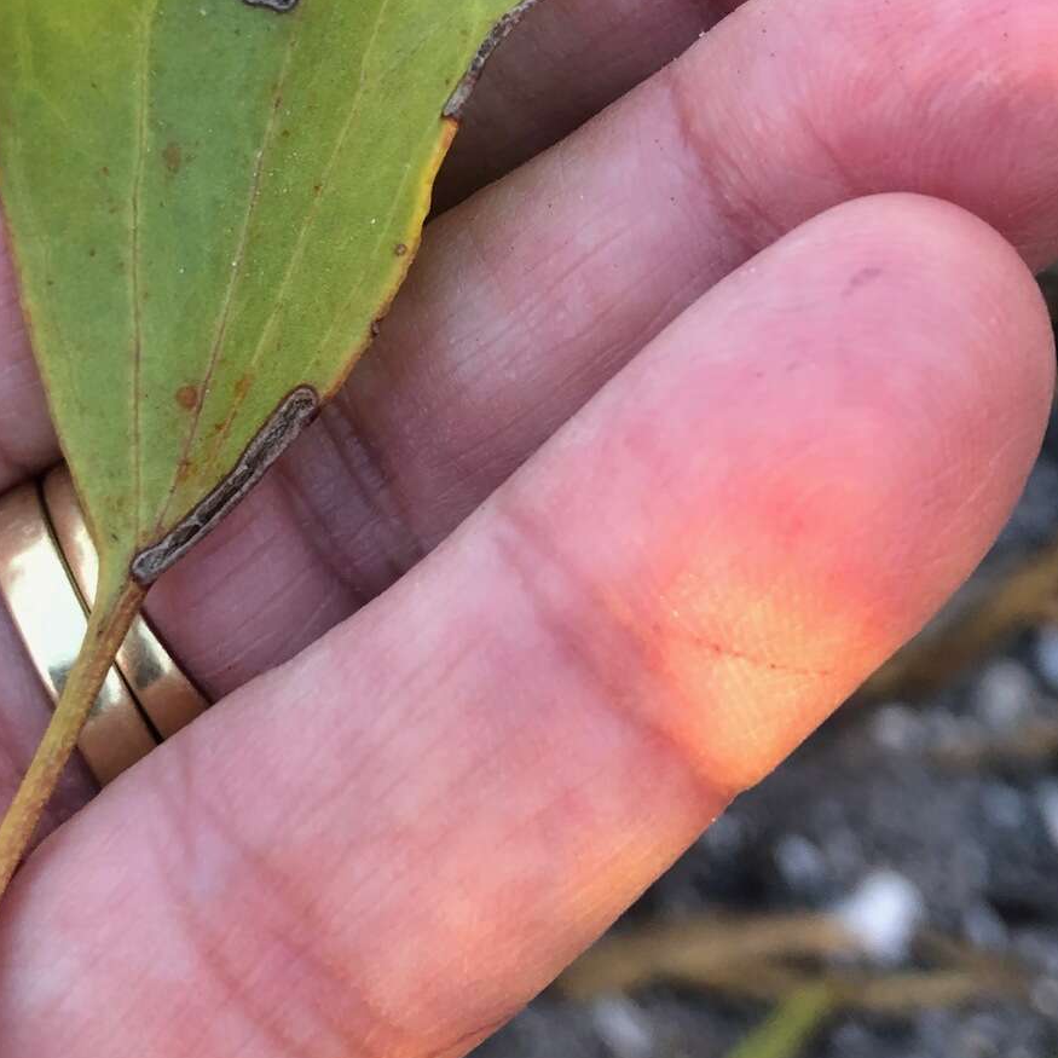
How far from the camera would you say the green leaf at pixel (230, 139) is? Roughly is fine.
183 mm.

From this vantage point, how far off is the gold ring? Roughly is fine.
184 mm.

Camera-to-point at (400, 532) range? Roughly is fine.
186 mm.

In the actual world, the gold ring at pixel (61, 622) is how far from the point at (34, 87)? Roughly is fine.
31 mm.

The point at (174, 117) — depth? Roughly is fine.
183 mm.

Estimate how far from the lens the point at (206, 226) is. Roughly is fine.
183 mm.

